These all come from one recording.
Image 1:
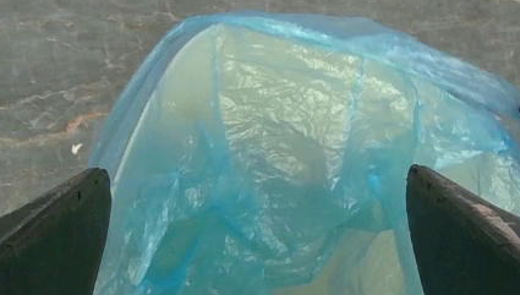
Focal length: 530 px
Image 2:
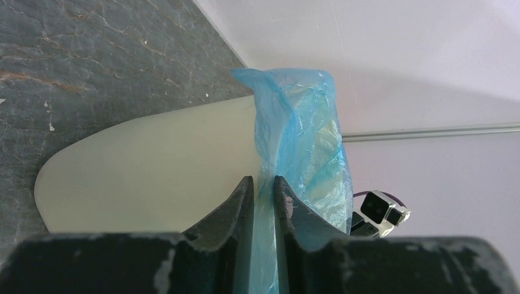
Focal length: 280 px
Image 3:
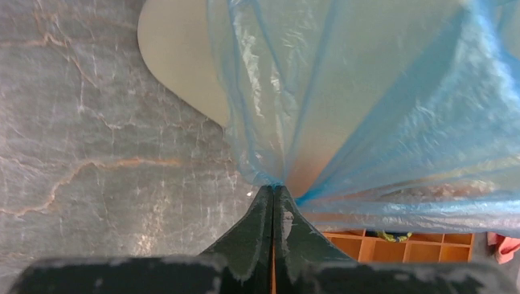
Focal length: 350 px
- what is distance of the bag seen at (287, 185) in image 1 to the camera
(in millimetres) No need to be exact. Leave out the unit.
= 267
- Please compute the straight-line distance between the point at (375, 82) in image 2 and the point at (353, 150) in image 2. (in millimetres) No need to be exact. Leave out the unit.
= 372
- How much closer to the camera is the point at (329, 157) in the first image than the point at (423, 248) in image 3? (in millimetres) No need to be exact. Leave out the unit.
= 194
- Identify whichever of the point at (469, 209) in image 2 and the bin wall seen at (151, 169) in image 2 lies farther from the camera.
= point at (469, 209) in image 2
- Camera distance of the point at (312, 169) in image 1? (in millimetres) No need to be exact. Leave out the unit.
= 268
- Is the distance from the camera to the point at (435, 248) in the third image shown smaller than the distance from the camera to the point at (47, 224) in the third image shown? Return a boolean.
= false
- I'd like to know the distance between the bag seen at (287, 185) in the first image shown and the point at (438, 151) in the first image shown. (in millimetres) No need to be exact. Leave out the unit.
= 79
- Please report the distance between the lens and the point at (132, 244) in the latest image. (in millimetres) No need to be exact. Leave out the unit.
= 297
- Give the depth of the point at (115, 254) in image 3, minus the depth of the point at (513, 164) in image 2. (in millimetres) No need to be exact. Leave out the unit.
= -554
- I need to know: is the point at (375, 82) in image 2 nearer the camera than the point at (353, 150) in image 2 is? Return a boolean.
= true
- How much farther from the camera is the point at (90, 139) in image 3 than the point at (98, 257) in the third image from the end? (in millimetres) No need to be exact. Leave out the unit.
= 134
